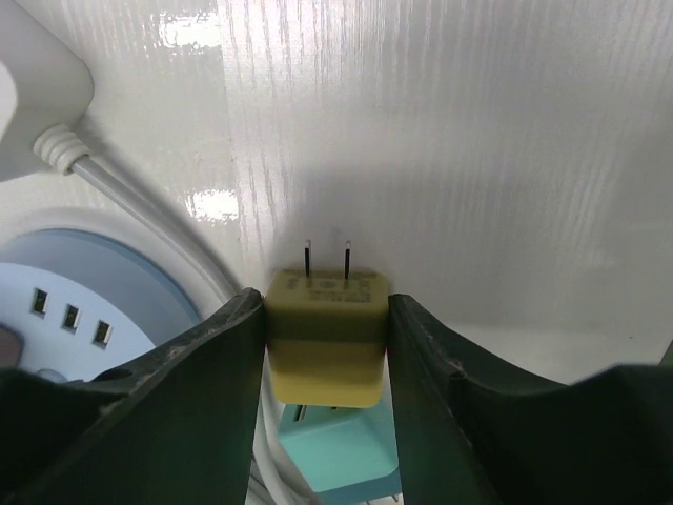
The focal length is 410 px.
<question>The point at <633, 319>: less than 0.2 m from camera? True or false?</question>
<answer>true</answer>
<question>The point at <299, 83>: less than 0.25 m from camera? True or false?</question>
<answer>true</answer>
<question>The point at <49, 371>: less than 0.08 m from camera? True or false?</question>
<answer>false</answer>
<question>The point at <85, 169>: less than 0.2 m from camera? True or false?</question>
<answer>true</answer>
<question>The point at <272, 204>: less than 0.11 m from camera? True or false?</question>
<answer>false</answer>
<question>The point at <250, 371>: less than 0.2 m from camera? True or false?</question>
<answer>true</answer>
